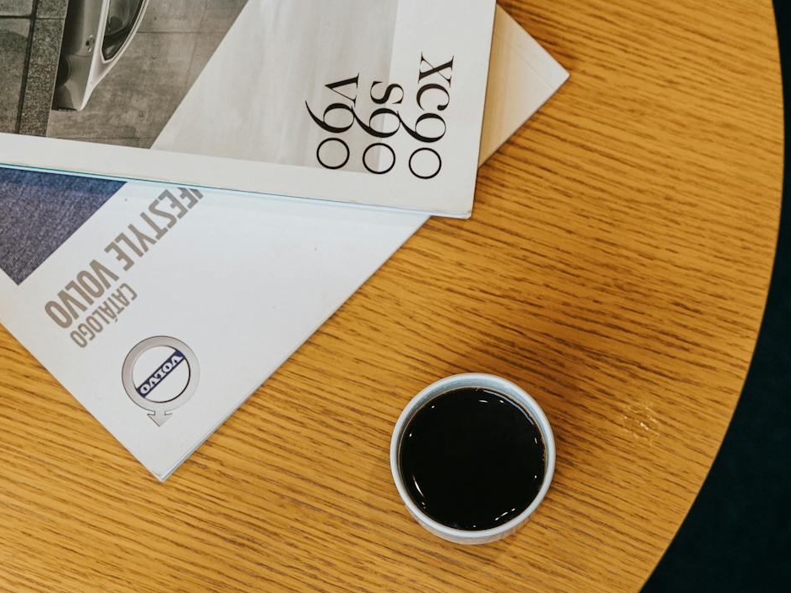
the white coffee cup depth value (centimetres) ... 50
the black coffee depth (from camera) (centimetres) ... 50
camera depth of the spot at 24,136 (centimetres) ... 52
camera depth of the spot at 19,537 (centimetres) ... 52
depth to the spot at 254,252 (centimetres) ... 52
